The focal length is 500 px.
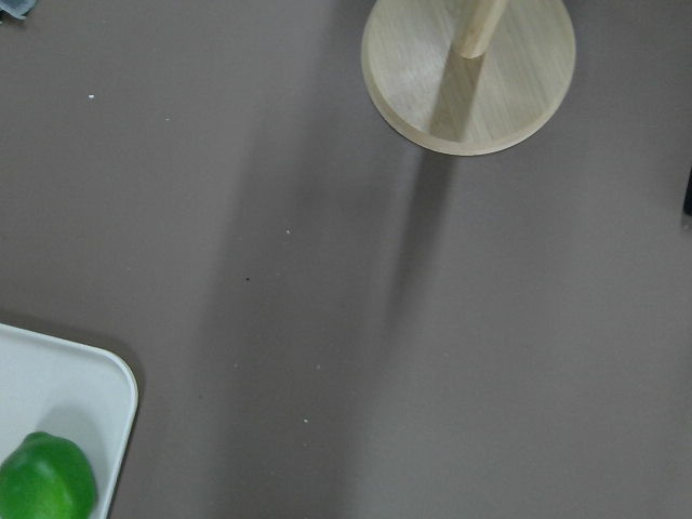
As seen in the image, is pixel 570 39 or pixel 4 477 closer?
pixel 4 477

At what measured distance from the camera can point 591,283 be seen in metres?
0.34

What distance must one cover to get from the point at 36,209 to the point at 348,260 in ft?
0.76

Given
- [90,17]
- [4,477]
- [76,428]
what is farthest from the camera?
[90,17]

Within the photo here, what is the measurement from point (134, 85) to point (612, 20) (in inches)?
13.89

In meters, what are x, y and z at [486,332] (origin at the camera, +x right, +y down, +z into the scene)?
(0.095, 0.051, 0.342)

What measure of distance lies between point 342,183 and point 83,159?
0.19m

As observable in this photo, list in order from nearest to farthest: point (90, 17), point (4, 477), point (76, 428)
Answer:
point (4, 477) < point (76, 428) < point (90, 17)

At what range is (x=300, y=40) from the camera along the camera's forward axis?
36.9 cm

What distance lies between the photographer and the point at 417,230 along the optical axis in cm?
35.2

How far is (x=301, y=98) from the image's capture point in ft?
1.20

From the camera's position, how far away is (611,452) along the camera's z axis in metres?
0.33

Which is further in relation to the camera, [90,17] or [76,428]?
[90,17]

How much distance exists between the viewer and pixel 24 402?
1.147 feet

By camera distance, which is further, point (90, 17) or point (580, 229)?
point (90, 17)

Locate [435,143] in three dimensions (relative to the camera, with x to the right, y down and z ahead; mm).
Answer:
(62, -81, 352)

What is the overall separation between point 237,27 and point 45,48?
0.15 meters

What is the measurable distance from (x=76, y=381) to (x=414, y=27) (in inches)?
13.60

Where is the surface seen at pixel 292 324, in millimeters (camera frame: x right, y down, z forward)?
(-38, 47, 349)

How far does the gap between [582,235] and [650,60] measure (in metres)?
0.14

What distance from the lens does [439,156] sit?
0.36 meters

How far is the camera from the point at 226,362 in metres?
0.35

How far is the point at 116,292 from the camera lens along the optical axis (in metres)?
0.36
